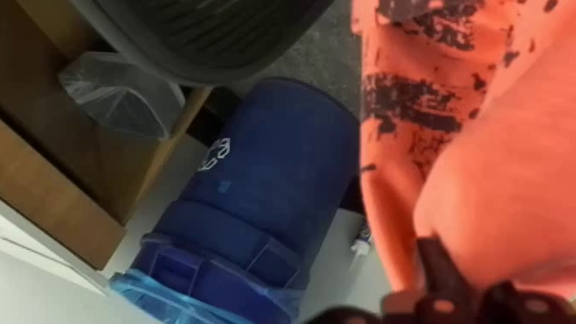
Query: How far is the blue bin at column 269, row 190 from me, looking through this camera in meters?
Result: Approx. 2.12 metres.
Query: So is the spot at column 188, row 227 further from the camera than 5 metres, would you say? Write 1 for yes and 0 for no.
Result: 0
Query: Please compute the straight-line distance between the spot at column 293, row 77 and the spot at column 4, row 19. Measure in meters.
Result: Approx. 0.99 metres.
Query: Estimate how far from the lens the spot at column 21, row 264 is. Measure in meters.
Result: Approx. 2.31 metres.
